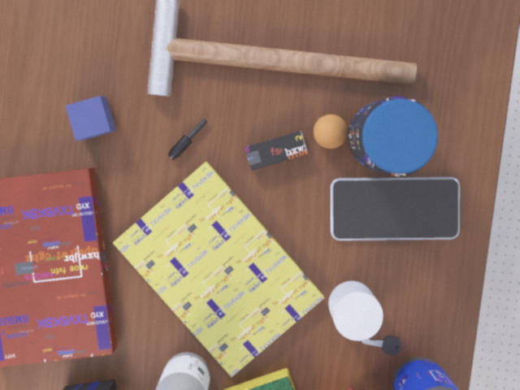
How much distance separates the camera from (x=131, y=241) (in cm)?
98.2

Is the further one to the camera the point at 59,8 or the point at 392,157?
the point at 59,8

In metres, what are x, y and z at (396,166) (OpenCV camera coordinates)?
(0.141, -0.030, 0.855)

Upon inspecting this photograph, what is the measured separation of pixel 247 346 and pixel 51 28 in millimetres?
443

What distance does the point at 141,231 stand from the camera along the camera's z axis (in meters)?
0.982

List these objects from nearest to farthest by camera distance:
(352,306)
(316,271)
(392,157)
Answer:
1. (392,157)
2. (352,306)
3. (316,271)

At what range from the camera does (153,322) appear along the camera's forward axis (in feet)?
3.300

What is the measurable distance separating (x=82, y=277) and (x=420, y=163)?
1.341 ft

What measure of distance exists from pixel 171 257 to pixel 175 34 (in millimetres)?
262

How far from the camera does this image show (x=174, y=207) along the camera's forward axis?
3.213ft

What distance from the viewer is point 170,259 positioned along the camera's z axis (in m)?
0.984

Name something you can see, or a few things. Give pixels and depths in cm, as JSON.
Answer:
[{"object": "box", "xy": [275, 150], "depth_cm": 96.9}, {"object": "plug", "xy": [185, 141], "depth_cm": 97.7}]

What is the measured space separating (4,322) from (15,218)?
123mm

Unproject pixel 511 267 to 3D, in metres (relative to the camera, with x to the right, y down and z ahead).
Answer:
(0.516, 0.149, 1.704)

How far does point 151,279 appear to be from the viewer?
0.986 meters

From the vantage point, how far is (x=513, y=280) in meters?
1.706

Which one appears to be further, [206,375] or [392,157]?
[206,375]

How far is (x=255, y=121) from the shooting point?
38.90 inches
